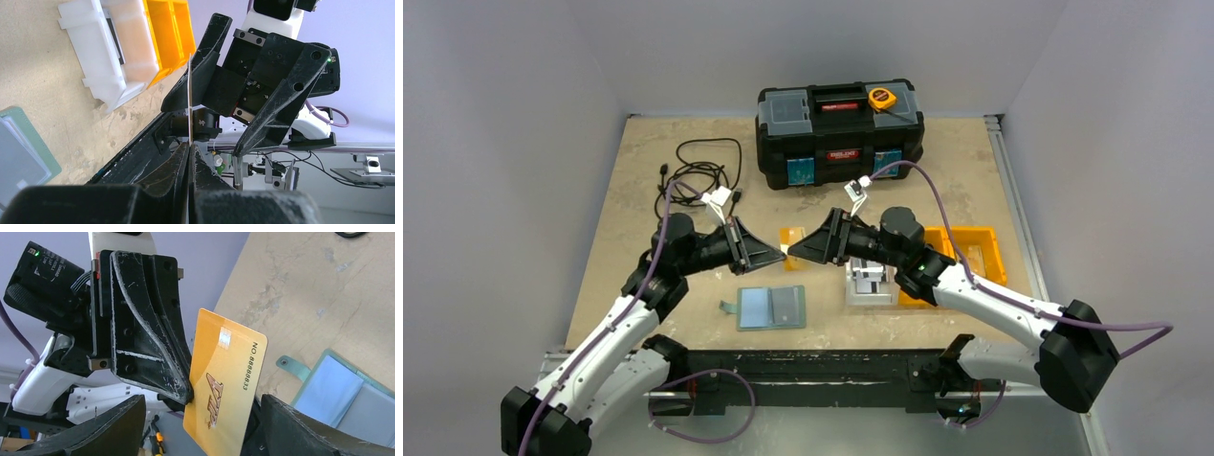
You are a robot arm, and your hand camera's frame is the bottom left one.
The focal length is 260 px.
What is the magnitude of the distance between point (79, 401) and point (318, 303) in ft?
1.416

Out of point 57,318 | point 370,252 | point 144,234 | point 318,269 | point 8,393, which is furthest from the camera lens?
point 8,393

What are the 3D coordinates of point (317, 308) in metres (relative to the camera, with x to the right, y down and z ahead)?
(0.183, -0.055, 0.391)

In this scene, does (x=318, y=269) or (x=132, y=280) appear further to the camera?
(x=318, y=269)

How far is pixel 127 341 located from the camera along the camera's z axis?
0.689 feet

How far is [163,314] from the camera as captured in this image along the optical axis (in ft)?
0.653

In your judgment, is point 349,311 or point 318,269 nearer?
point 349,311

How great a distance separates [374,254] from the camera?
1.078 ft

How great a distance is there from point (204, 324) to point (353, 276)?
297 mm

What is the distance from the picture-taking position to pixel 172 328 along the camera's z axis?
192mm

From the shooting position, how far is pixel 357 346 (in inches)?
12.55

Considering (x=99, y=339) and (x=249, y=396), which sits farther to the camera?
(x=99, y=339)

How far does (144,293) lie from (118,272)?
0.076ft

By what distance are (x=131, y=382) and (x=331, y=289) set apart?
0.323 m

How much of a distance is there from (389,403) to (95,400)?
0.423 m

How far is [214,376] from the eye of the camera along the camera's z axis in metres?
0.147

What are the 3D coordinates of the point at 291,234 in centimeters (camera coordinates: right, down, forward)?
(17.8, -20.7, 49.2)

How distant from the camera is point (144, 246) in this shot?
9.02 inches

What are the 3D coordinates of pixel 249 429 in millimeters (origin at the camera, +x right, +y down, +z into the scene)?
(91, 150, 447)

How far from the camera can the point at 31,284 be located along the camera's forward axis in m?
0.246

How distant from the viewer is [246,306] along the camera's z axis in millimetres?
578

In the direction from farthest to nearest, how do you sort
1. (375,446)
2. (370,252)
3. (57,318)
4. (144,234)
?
(370,252) > (57,318) > (144,234) > (375,446)

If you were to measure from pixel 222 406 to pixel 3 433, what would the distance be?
42.64 inches
